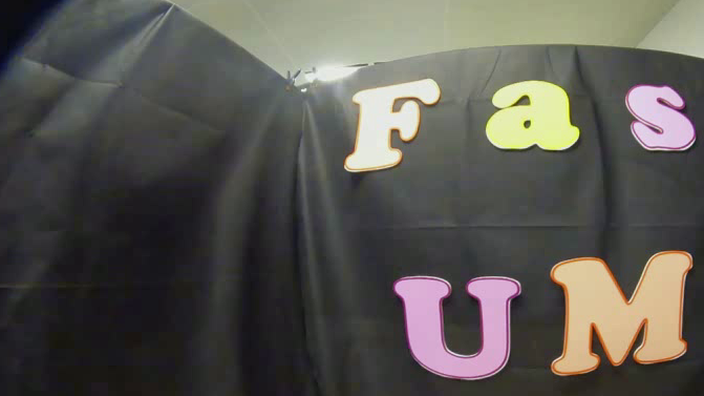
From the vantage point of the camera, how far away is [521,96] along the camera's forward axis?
75.8cm

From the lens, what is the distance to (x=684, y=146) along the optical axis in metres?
0.510

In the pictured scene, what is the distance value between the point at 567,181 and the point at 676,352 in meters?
0.528

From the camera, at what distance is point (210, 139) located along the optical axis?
718 mm

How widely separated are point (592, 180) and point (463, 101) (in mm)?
408

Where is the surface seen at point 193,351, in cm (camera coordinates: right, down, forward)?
(-32.8, 30.1, 53.6)

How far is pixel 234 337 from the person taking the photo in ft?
2.100

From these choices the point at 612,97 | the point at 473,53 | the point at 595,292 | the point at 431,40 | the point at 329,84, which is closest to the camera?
the point at 595,292

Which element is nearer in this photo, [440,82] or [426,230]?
[426,230]

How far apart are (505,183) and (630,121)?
1.255ft

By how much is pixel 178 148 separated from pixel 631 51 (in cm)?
117.9

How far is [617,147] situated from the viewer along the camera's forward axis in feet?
1.952

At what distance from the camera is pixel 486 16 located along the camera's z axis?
1.728 meters

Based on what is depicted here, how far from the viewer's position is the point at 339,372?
79.4 cm

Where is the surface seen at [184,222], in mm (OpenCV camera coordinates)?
(-340, 36, 616)

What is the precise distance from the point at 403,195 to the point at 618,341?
641 millimetres

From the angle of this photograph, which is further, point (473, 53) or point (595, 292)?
point (473, 53)

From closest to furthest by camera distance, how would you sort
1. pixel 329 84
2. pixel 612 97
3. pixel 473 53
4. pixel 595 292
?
pixel 595 292 → pixel 612 97 → pixel 473 53 → pixel 329 84

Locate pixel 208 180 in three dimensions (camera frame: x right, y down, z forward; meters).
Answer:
(-0.320, -0.057, 0.698)

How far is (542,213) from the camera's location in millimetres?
642

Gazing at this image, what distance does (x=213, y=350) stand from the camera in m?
0.578

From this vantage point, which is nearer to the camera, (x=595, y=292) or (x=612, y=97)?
(x=595, y=292)

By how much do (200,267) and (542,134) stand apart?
0.825 meters
